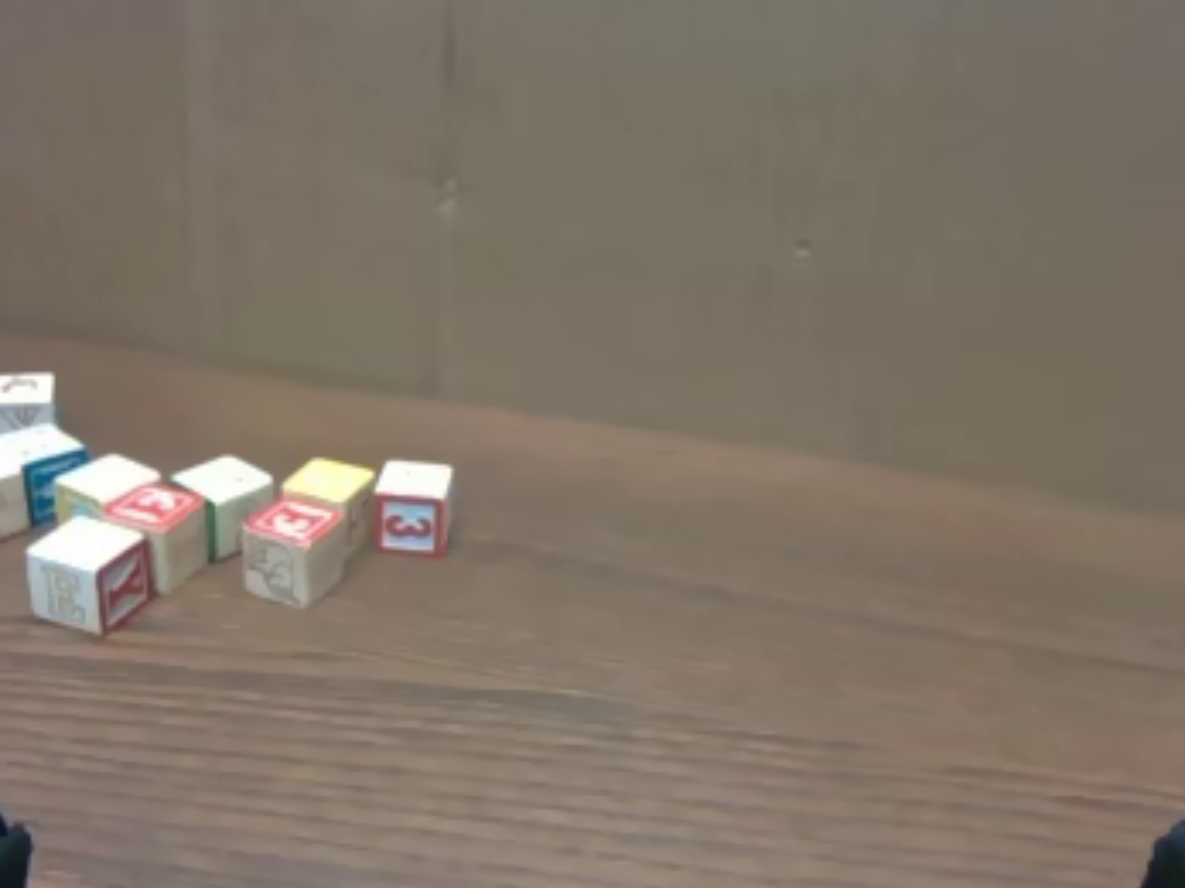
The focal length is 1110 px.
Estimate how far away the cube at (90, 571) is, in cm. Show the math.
True size ≈ 4.1 cm
Edges: (90, 520), (90, 630)
Size in pixels = 630 - 520 = 110 px
Distance from the camera = focal length · true size / size in pixels = 1110 · 4.1 / 110 = 41.4 cm
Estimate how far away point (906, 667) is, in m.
0.447
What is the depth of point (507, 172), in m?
0.586
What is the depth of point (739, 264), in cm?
58.9
